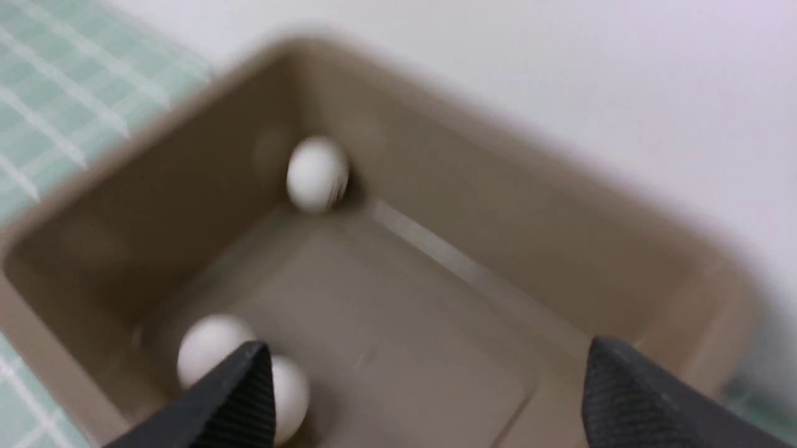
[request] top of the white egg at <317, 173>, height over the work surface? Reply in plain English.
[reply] Measured up from the work surface, the highest point of the white egg at <317, 173> is at 37 mm.
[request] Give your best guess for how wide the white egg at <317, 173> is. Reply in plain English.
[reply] From the image, the width of the white egg at <317, 173> is estimated at 36 mm.
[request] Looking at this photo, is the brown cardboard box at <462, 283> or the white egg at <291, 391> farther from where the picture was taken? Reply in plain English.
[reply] Of the brown cardboard box at <462, 283> and the white egg at <291, 391>, the one with the larger depth is the brown cardboard box.
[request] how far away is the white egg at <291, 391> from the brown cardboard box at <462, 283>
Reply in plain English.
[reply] The distance from the brown cardboard box at <462, 283> to the white egg at <291, 391> is 111 mm.
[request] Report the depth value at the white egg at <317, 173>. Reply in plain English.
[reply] The white egg at <317, 173> appears at a camera distance of 340 mm.
